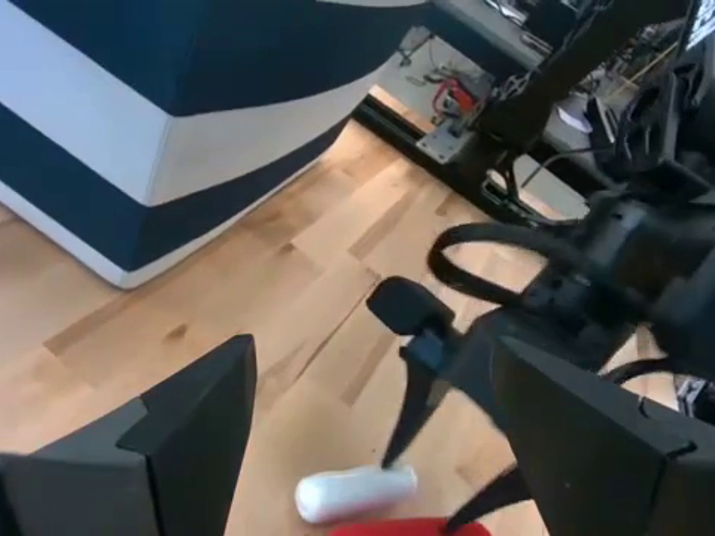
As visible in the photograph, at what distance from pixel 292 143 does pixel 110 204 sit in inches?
6.21

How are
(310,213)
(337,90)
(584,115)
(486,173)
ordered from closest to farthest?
(337,90) < (310,213) < (486,173) < (584,115)

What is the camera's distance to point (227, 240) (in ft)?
1.413

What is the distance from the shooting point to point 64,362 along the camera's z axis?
285 millimetres

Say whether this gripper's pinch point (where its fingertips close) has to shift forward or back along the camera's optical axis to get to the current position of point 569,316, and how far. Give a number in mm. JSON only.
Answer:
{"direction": "forward", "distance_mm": 135}

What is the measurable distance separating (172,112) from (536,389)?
8.42 inches

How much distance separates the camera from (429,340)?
0.958ft

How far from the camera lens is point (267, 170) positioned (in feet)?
1.290

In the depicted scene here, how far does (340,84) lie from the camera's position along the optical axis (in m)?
0.368

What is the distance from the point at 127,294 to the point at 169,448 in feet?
1.033

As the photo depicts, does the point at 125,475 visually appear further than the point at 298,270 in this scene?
No

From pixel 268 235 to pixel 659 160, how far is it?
0.324 m

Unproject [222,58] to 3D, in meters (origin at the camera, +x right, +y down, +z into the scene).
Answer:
(-0.065, -0.101, 0.229)

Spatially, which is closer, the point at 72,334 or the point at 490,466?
the point at 72,334

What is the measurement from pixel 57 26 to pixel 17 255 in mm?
168

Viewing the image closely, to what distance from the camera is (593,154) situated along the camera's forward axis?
105.0 centimetres

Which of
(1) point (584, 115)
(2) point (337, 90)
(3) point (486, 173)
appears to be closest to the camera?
(2) point (337, 90)

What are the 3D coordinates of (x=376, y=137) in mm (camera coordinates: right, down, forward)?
(27, -200, 744)

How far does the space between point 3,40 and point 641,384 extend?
705mm

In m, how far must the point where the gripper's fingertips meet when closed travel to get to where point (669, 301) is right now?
0.131

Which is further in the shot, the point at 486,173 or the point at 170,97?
the point at 486,173

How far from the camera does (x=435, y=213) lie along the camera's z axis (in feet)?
2.159

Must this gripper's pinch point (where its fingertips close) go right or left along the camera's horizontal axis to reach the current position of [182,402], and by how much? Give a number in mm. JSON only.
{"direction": "left", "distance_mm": 30}

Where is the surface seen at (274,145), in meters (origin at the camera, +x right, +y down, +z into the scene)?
(-0.063, -0.092, 0.360)

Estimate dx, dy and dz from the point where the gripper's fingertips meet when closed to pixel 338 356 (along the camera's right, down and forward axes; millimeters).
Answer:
(-20, 53, 289)

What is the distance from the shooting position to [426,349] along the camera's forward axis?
290 millimetres

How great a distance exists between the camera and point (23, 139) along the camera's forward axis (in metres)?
0.283
